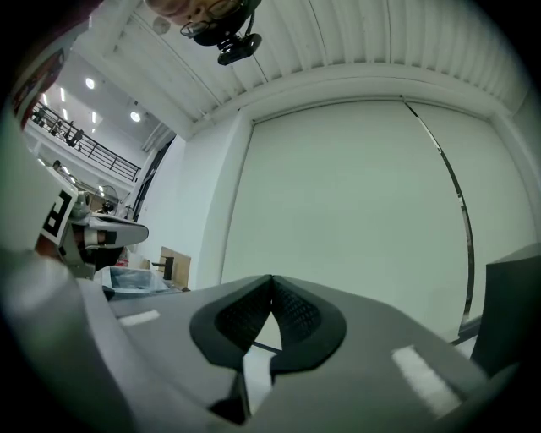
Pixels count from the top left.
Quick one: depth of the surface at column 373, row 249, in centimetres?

about 54.8 cm

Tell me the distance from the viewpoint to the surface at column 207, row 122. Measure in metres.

about 1.484 m

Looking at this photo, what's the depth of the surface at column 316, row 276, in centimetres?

about 62.8 cm

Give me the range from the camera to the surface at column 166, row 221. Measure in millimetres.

about 1158 mm

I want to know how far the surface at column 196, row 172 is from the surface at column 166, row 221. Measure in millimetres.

about 626 mm

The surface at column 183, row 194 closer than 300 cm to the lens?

yes

